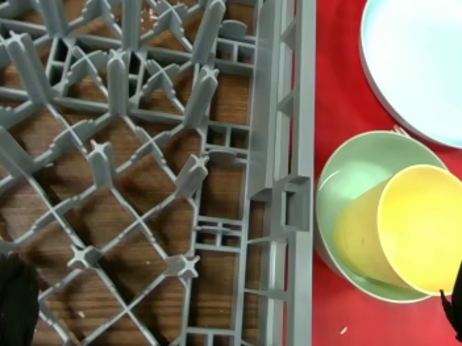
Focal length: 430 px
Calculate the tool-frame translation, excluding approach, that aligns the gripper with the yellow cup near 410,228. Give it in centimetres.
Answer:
To center the yellow cup near 410,228 on the tool axis, the gripper moves 12.0 cm right and 12.8 cm down.
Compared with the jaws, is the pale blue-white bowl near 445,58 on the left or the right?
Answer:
Right.
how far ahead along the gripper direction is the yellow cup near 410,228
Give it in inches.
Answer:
6.9 in or so.
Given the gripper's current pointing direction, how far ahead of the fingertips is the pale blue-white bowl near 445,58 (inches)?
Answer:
The pale blue-white bowl near 445,58 is 13.0 in ahead.
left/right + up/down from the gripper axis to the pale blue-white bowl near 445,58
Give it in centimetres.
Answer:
It's 19.3 cm right and 4.7 cm down in the gripper's frame.
